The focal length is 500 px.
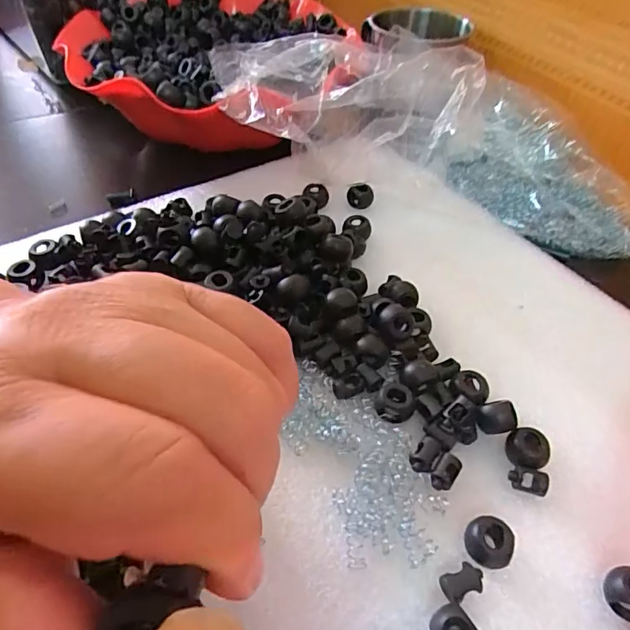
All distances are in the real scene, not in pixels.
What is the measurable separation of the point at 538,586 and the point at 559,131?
0.284 meters

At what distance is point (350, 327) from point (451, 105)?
0.158 meters

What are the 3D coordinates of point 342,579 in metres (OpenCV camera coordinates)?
(0.010, 0.095, 0.178)

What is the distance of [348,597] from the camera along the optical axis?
0.175 m

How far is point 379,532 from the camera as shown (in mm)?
189

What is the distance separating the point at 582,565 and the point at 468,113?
267 mm

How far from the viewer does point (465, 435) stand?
216mm

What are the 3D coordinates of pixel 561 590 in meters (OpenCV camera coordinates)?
(0.090, 0.100, 0.181)

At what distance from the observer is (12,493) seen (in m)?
0.078

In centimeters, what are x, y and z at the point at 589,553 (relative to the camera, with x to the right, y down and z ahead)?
(10.6, 9.2, 19.1)

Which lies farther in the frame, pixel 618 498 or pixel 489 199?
pixel 489 199

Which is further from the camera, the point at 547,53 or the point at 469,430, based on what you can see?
the point at 547,53

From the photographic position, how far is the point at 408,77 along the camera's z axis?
11.89 inches

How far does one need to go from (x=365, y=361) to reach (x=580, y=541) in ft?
0.367

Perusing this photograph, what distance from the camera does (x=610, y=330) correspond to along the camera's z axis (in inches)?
10.62

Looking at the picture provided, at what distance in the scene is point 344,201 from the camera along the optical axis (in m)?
0.335

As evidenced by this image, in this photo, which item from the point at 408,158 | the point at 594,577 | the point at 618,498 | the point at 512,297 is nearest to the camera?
the point at 594,577

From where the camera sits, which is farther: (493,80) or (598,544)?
(493,80)

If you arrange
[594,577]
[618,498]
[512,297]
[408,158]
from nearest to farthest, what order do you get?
[594,577] → [618,498] → [512,297] → [408,158]

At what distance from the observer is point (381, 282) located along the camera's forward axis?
277 millimetres

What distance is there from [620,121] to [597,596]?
307 mm

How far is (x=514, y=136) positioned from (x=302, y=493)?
0.929 ft

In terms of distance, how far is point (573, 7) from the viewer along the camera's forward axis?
1.132ft
